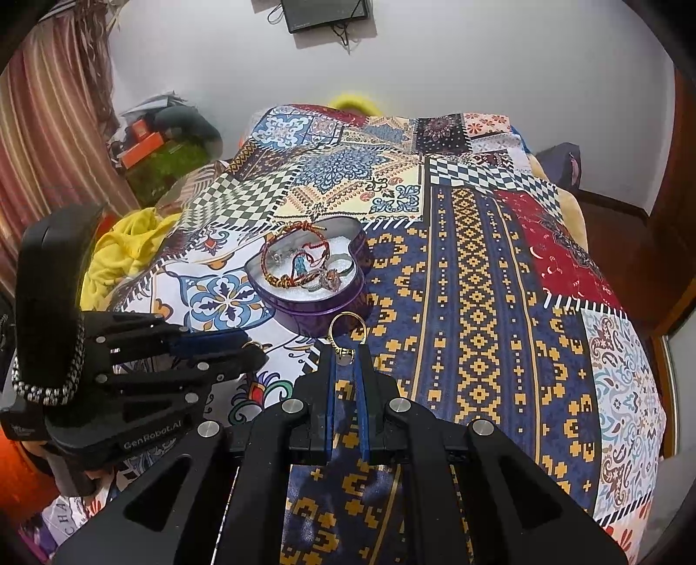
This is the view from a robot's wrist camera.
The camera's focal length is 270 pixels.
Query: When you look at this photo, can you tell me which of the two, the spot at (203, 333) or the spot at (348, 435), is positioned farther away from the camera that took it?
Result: the spot at (203, 333)
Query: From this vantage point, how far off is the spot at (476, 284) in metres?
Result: about 0.174 metres
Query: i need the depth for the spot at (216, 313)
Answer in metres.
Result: about 0.214 metres
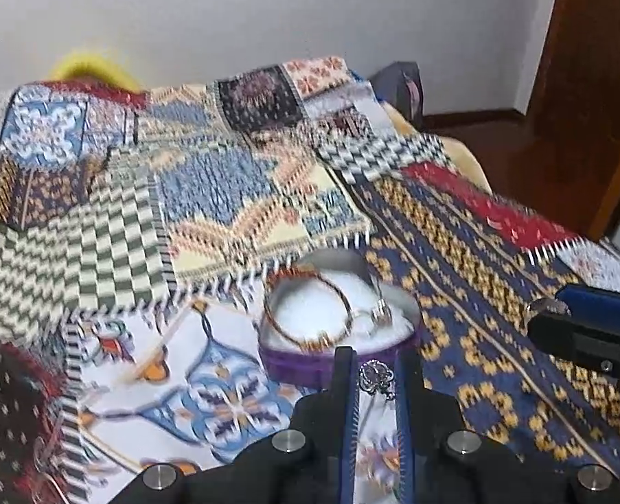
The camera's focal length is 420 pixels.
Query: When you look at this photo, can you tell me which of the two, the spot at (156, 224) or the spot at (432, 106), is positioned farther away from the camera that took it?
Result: the spot at (432, 106)
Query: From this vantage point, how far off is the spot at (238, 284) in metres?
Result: about 0.318 metres
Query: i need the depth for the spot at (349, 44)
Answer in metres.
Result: about 1.493 metres
